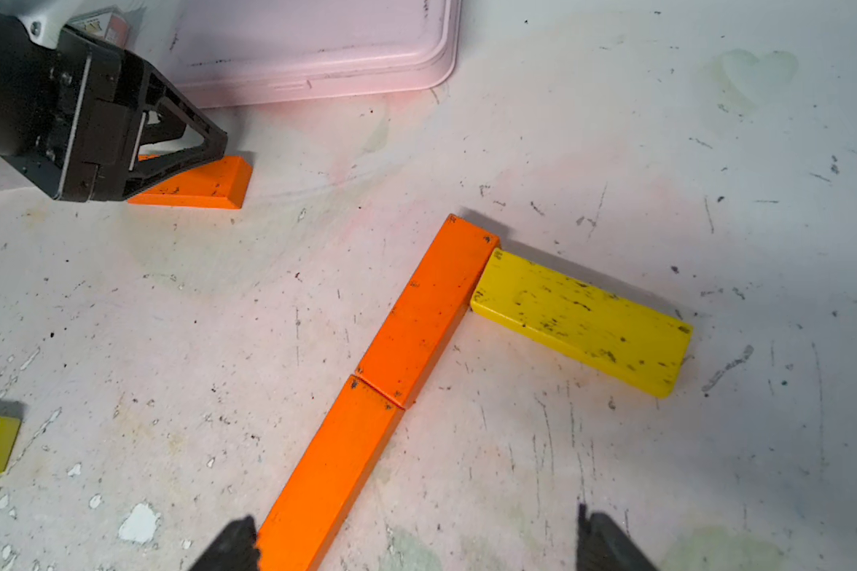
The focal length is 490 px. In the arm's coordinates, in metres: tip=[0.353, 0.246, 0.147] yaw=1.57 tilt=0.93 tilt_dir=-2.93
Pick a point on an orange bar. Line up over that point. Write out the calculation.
Orange bar: at (326, 481)
Spot straight below the gripper: (489, 521)
Error right in the picture ≈ -0.069 m
Error up in the picture ≈ 0.014 m
Picture right, in the arm's axes = (cos(yaw), sin(yaw)) = (cos(1.57), sin(1.57)) = (0.001, 1.000)
Picture up, in the arm's axes = (-sin(yaw), cos(yaw)) = (-1.000, 0.001)
Move = error right × picture right + error up × picture up = -0.069 × (0.001, 1.000) + 0.014 × (-1.000, 0.001) = (-0.014, -0.069) m
New position = tip + move = (0.353, 0.246) + (-0.014, -0.069) = (0.339, 0.177) m
Length of the move = √((-0.014)² + (-0.069)²) = 0.070 m
Lined up already (within 0.02 m)? 0.070 ≥ 0.02, so no
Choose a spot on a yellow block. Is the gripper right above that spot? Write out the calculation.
Yellow block: at (608, 333)
Spot straight below the gripper: (489, 521)
Error right in the picture ≈ 0.058 m
Error up in the picture ≈ 0.069 m
Picture right, in the arm's axes = (cos(yaw), sin(yaw)) = (cos(1.57), sin(1.57)) = (0.001, 1.000)
Picture up, in the arm's axes = (-sin(yaw), cos(yaw)) = (-1.000, 0.001)
Move = error right × picture right + error up × picture up = 0.058 × (0.001, 1.000) + 0.069 × (-1.000, 0.001) = (-0.069, 0.058) m
New position = tip + move = (0.353, 0.246) + (-0.069, 0.058) = (0.284, 0.304) m
Length of the move = √((-0.069)² + 0.058²) = 0.090 m
Lined up (within 0.02 m)? 0.090 ≥ 0.02, so no
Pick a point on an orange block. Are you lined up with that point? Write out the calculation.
Orange block: at (433, 302)
Spot straight below the gripper: (489, 521)
Error right in the picture ≈ -0.019 m
Error up in the picture ≈ 0.088 m
Picture right, in the arm's axes = (cos(yaw), sin(yaw)) = (cos(1.57), sin(1.57)) = (0.001, 1.000)
Picture up, in the arm's axes = (-sin(yaw), cos(yaw)) = (-1.000, 0.001)
Move = error right × picture right + error up × picture up = -0.019 × (0.001, 1.000) + 0.088 × (-1.000, 0.001) = (-0.088, -0.019) m
New position = tip + move = (0.353, 0.246) + (-0.088, -0.019) = (0.265, 0.227) m
Length of the move = √((-0.088)² + (-0.019)²) = 0.090 m
Lined up (within 0.02 m)? 0.090 ≥ 0.02, so no
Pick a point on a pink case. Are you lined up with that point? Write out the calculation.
Pink case: at (336, 26)
Spot straight below the gripper: (489, 521)
Error right in the picture ≈ -0.070 m
Error up in the picture ≈ 0.249 m
Picture right, in the arm's axes = (cos(yaw), sin(yaw)) = (cos(1.57), sin(1.57)) = (0.001, 1.000)
Picture up, in the arm's axes = (-sin(yaw), cos(yaw)) = (-1.000, 0.001)
Move = error right × picture right + error up × picture up = -0.070 × (0.001, 1.000) + 0.249 × (-1.000, 0.001) = (-0.249, -0.070) m
New position = tip + move = (0.353, 0.246) + (-0.249, -0.070) = (0.104, 0.176) m
Length of the move = √((-0.249)² + (-0.070)²) = 0.259 m
Lined up (within 0.02 m)? 0.259 ≥ 0.02, so no
